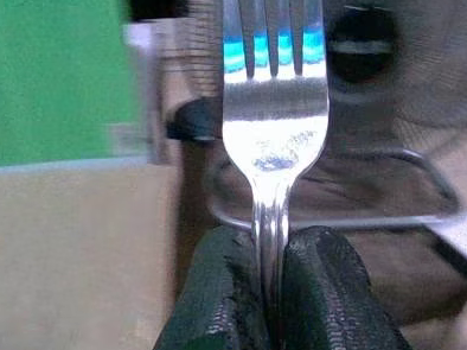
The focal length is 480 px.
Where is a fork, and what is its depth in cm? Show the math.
Location: (275, 106)
Opposite edges: (224, 144), (323, 143)
Apparent size = √((323 − 224)² + (144 − 143)²) = 99 px
Actual size ≈ 2.2 cm
Depth = focal length × actual size / apparent size = 480 × 2.2 / 99 = 10.7 cm
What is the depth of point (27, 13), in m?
0.316
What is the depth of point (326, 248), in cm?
8.5
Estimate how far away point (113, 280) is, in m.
0.282
